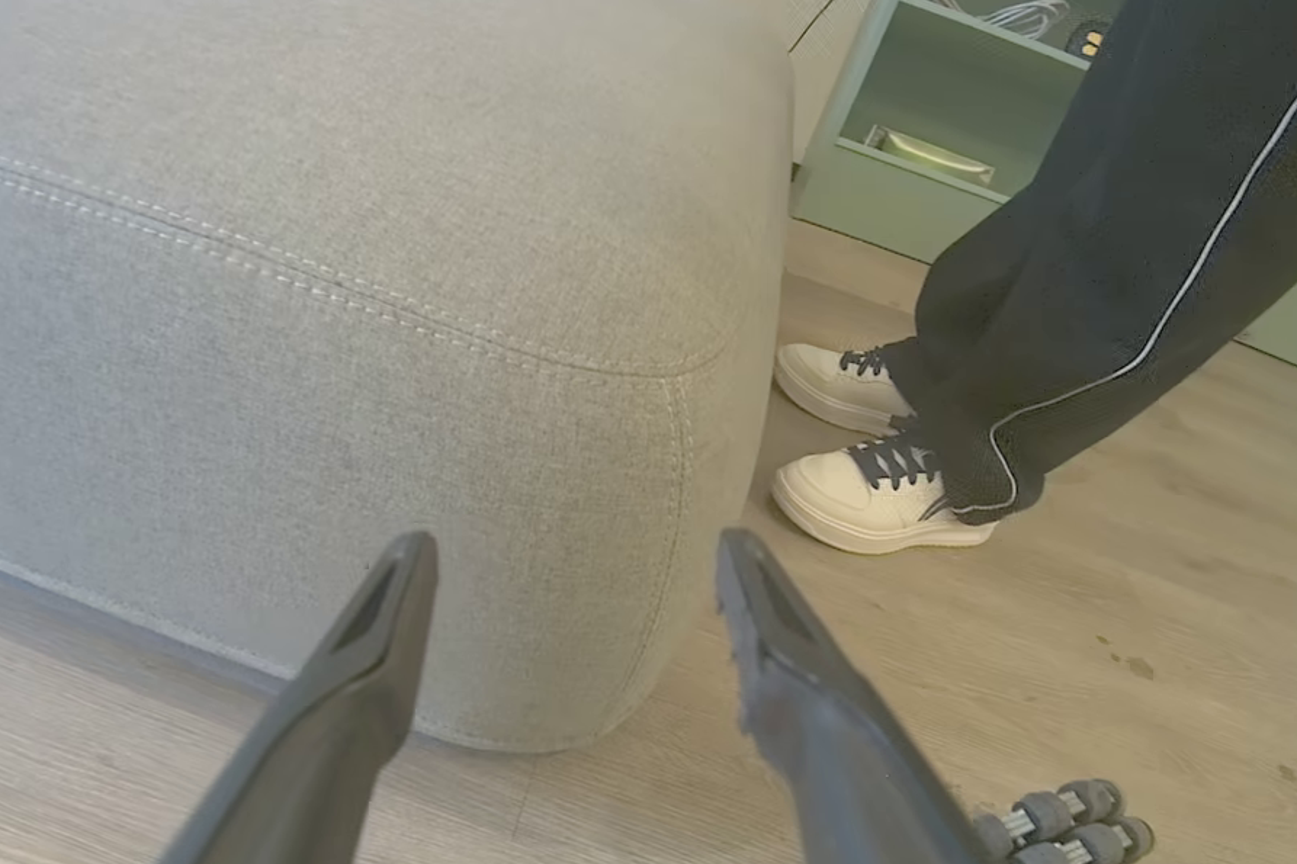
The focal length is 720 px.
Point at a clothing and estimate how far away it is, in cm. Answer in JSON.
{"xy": [1275, 76], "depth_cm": 42.1}
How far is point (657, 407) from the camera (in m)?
0.281
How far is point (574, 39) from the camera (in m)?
0.448
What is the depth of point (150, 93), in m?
0.289
